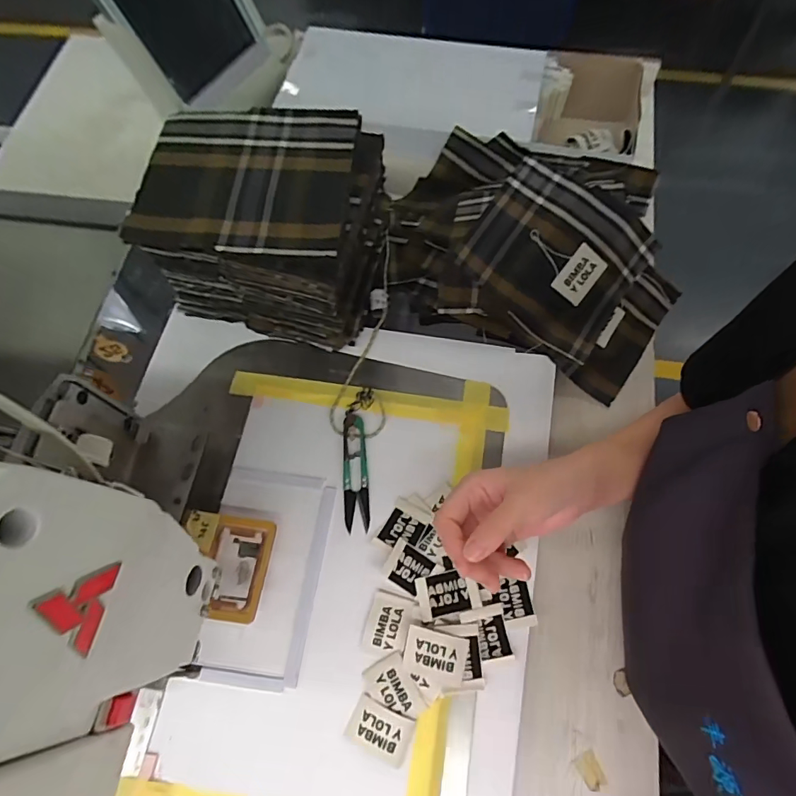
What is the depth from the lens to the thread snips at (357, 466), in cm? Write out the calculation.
Edge pixels: (346, 411), (352, 532)
True span across the view: about 10.7 cm
Span in the image = sqrt((352 - 346)^2 + (532 - 411)^2) = 121 px
Focal length: about 460 px
Depth = focal length * true span / span in the image = 460 * 10.7 / 121 = 40.7 cm
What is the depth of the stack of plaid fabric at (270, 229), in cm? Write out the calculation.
Edge pixels: (121, 226), (388, 226)
True span across the view: about 24.8 cm
Span in the image = 388 - 121 = 267 px
Depth = focal length * true span / span in the image = 460 * 24.8 / 267 = 42.7 cm
